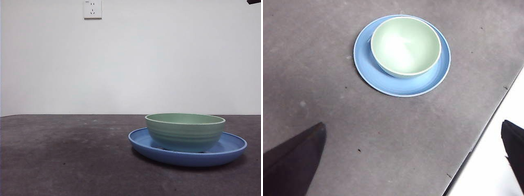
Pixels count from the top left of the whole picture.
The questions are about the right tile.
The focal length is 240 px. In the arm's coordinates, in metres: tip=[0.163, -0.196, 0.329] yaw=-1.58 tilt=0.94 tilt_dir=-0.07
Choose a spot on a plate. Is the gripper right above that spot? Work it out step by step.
Plate: pixel (401, 85)
Going straight down, the gripper lands at: (400, 195)
Gap right in the image ≈ -0.005 m
Gap up in the image ≈ 0.191 m
Image right, in the arm's axes = (cos(yaw), sin(yaw)) = (cos(-1.58), sin(-1.58)) = (-0.009, -1.000)
Image up, in the arm's axes = (-sin(yaw), cos(yaw)) = (1.000, -0.009)
Move = gap right × image right + gap up × image up = -0.005 × (-0.009, -1.000) + 0.191 × (1.000, -0.009) = (0.191, 0.003) m
Goal = tip + move = (0.163, -0.196) + (0.191, 0.003) = (0.354, -0.193) m
Length of the move = √(0.191² + 0.003²) = 0.191 m
Lined up (within 0.02 m)? 0.191 ≥ 0.02, so no
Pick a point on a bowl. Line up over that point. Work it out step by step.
Bowl: pixel (406, 46)
Going straight down, the gripper lands at: (400, 195)
Gap right in the image ≈ 0.003 m
Gap up in the image ≈ 0.284 m
Image right, in the arm's axes = (cos(yaw), sin(yaw)) = (cos(-1.58), sin(-1.58)) = (-0.009, -1.000)
Image up, in the arm's axes = (-sin(yaw), cos(yaw)) = (1.000, -0.009)
Move = gap right × image right + gap up × image up = 0.003 × (-0.009, -1.000) + 0.284 × (1.000, -0.009) = (0.284, -0.006) m
Goal = tip + move = (0.163, -0.196) + (0.284, -0.006) = (0.447, -0.202) m
Length of the move = √(0.284² + (-0.006)²) = 0.284 m
Lined up before moving (within 0.02 m)? 0.284 ≥ 0.02, so no
